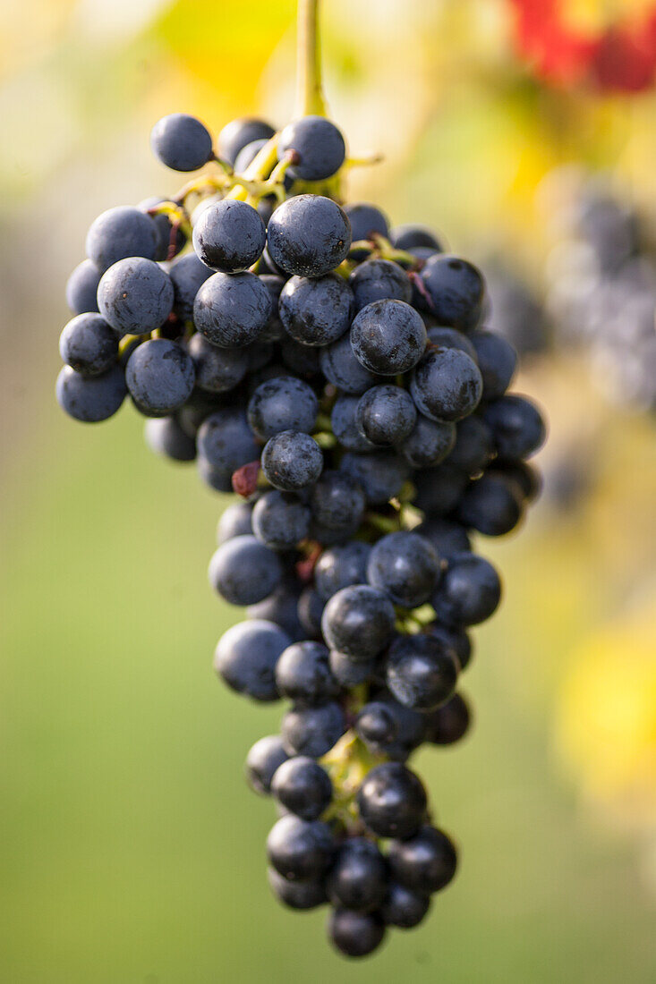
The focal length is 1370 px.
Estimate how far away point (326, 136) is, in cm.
25.9
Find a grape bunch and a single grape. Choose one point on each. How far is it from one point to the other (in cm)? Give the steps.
Grape bunch: at (316, 480), depth ~ 26.9 cm
Single grape: at (309, 235), depth ~ 24.5 cm
Difference across the image ~ 4.4 cm
Depth difference = 26.9 - 24.5 = 2.4 cm
Distance = sqrt(difference across the image**2 + depth difference**2) = sqrt(4.4**2 + 2.4**2) = 5.0 cm
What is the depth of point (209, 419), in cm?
28.1
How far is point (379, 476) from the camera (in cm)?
27.3
